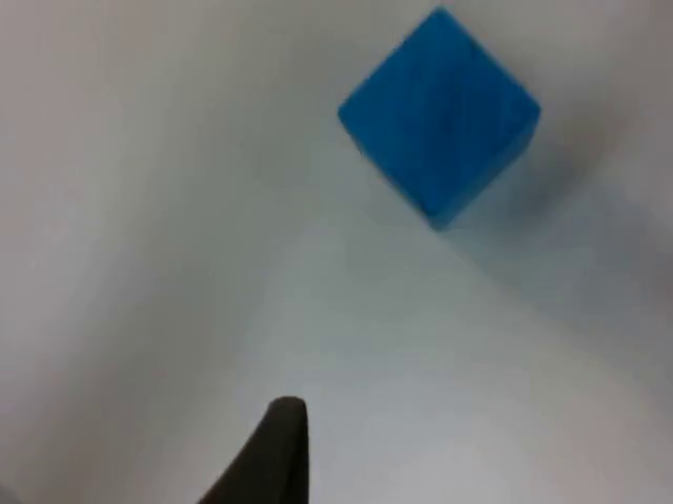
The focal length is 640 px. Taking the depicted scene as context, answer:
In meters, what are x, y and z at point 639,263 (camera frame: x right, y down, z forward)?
(0.115, -0.003, 0.245)

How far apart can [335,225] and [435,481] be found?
0.111m

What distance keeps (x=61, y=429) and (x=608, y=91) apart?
269 millimetres

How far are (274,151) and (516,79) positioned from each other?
10.3 centimetres

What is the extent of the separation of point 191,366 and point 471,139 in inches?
5.98

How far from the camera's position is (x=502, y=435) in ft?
0.823

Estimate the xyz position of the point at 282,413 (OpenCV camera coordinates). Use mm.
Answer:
(-9, 24, 106)

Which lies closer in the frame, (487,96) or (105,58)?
(487,96)

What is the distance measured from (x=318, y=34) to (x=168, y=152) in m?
0.083

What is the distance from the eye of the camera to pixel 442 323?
0.846 ft

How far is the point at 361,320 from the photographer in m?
0.264

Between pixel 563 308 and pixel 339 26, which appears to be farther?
pixel 339 26

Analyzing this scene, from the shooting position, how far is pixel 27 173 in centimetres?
29.7

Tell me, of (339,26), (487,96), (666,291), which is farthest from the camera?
(339,26)

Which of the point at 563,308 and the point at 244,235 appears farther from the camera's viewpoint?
the point at 244,235

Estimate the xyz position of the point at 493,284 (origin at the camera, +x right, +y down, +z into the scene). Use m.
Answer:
(0.063, 0.005, 0.255)

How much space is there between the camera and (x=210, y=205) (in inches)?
11.01

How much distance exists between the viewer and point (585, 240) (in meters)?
0.249

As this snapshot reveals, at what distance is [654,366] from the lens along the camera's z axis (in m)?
0.242

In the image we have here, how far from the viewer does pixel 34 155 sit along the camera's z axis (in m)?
0.297

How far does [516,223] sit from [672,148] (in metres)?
0.063

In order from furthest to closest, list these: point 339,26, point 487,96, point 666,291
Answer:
point 339,26, point 666,291, point 487,96

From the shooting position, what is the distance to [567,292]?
0.250 meters
